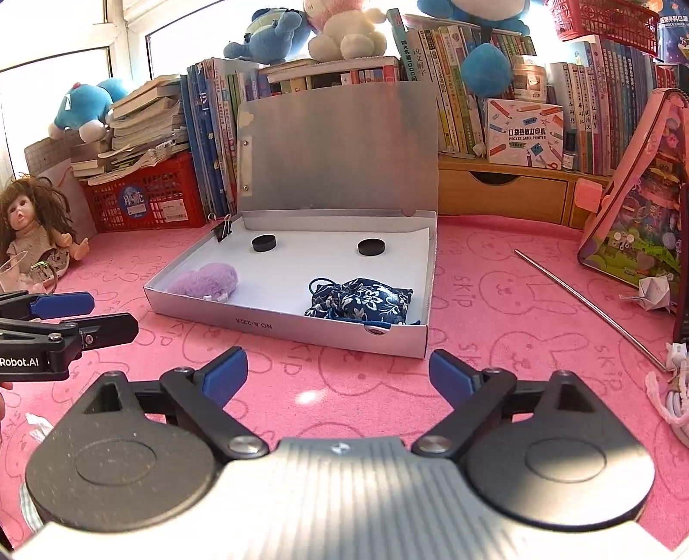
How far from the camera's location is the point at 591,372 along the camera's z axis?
20.0cm

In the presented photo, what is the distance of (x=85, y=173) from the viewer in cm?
52.9

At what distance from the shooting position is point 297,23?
393 millimetres

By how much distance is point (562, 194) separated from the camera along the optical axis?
380 mm

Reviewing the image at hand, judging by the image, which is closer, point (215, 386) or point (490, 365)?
point (215, 386)

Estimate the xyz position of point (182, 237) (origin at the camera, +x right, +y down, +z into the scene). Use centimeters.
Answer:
(-28.4, -7.3, 51.4)

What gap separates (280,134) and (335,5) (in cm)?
25.8

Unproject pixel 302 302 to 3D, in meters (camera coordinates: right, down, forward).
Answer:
(-0.042, 0.022, 0.320)

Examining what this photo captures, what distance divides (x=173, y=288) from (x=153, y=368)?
92 mm

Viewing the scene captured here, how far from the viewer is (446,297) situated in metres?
0.309

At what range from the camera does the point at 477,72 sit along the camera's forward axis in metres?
0.350

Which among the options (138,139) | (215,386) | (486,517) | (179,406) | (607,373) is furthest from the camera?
(138,139)

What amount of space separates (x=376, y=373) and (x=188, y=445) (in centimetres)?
19.8

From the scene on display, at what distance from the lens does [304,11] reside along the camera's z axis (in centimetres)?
43.9

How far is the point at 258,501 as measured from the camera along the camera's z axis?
0.041m

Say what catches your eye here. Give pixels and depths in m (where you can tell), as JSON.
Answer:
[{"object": "doll", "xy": [37, 228]}, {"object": "purple fuzzy pouch", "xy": [204, 280], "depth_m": 0.306}, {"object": "open silver box", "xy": [302, 334], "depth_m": 0.263}, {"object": "navy floral pouch", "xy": [362, 302], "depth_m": 0.257}, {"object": "pink toy house", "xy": [639, 215]}, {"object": "binder clip", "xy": [224, 228], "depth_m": 0.435}]

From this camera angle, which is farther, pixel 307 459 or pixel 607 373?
pixel 607 373

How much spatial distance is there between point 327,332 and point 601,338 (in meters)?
0.256
